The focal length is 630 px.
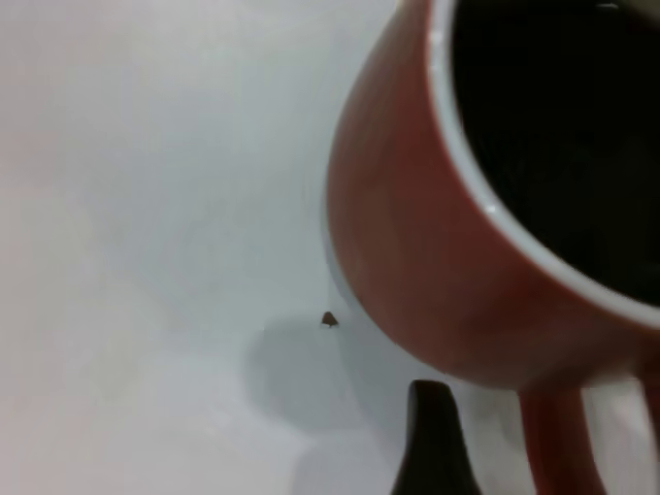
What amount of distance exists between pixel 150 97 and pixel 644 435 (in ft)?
0.561

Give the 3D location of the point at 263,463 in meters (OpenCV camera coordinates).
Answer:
(-0.016, 0.055, 0.166)

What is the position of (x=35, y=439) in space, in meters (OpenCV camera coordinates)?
(-0.073, 0.048, 0.161)

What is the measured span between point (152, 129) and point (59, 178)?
1.11 inches

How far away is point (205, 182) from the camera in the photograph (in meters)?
0.176

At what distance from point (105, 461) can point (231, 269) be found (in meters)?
0.058

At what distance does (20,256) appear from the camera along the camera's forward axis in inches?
6.59

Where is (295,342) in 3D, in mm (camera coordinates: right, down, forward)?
(-8, 25, 172)

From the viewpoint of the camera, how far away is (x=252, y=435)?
0.546 feet

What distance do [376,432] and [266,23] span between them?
4.85 inches

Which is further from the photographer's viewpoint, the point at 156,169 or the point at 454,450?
the point at 156,169

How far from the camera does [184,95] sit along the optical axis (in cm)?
18.1

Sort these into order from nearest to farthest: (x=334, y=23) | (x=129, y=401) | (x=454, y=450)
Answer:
(x=454, y=450) < (x=129, y=401) < (x=334, y=23)

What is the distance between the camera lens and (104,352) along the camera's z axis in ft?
0.544

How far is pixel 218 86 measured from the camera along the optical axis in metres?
0.182

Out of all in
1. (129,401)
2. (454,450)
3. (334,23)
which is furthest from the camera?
(334,23)

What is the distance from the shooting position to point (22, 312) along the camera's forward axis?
6.50 inches

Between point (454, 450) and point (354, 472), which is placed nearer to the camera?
point (454, 450)

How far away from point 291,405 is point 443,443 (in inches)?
2.99

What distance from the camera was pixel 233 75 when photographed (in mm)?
183

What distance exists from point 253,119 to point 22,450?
10.7cm

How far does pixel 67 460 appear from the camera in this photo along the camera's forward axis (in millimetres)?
161
